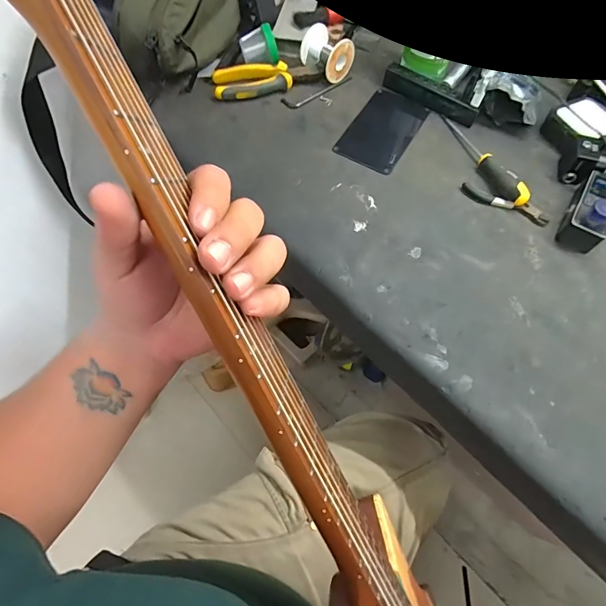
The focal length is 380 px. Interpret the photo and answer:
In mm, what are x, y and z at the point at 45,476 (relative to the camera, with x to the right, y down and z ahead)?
(-178, 120, 264)

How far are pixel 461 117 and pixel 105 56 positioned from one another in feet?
1.563

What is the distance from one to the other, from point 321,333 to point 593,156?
0.589 metres

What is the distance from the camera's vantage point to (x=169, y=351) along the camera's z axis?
0.263m

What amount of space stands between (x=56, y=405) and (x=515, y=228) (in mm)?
482

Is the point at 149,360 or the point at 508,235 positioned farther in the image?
the point at 508,235

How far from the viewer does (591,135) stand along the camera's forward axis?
0.481m

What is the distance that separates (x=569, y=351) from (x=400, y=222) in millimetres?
217

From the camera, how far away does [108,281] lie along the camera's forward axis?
21.8cm

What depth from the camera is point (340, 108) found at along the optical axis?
53.0 centimetres

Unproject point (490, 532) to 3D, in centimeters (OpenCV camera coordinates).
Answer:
(47.5, 58.2, 97.2)

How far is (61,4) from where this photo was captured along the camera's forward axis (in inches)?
6.45

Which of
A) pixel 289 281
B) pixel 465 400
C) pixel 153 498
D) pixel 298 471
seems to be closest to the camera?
pixel 298 471

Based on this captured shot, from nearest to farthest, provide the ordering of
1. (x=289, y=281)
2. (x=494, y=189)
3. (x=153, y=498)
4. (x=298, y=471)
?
(x=298, y=471) → (x=289, y=281) → (x=494, y=189) → (x=153, y=498)

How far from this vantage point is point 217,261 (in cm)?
18.8

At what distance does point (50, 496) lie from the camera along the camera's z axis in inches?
10.49

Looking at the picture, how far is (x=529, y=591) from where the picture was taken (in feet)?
3.085

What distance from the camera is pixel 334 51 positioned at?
1.692 ft

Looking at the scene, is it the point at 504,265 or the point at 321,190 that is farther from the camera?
the point at 321,190

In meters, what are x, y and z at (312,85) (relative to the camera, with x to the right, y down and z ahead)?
(0.013, -0.312, 0.550)

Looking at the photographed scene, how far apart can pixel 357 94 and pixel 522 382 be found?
17.01 inches

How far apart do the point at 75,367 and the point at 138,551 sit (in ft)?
1.046

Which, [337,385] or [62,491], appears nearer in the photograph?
[62,491]
